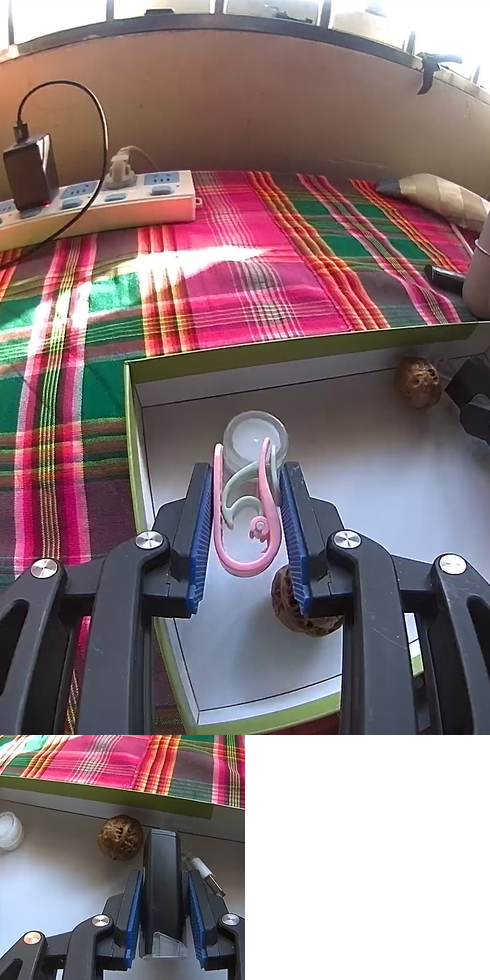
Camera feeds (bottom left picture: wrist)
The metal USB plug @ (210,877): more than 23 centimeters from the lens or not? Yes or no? no
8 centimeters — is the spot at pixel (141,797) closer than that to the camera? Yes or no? no
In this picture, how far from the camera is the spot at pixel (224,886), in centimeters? 13.3 centimeters
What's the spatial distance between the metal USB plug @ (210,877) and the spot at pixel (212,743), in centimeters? 15.7 centimeters
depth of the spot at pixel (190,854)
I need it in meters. 0.137 meters
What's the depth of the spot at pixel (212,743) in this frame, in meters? 0.202 meters
